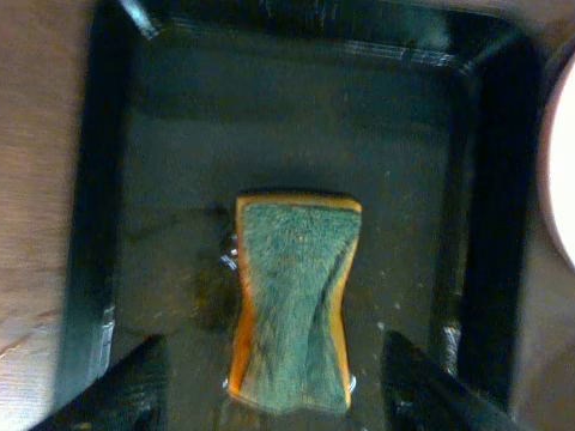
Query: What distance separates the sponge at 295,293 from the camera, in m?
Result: About 0.167 m
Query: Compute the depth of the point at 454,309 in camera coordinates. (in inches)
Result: About 8.0 in
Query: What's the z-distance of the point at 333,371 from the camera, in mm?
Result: About 172 mm
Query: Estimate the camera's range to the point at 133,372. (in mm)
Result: About 77 mm
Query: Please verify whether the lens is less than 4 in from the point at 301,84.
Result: Nope
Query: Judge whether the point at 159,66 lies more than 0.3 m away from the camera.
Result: Nope
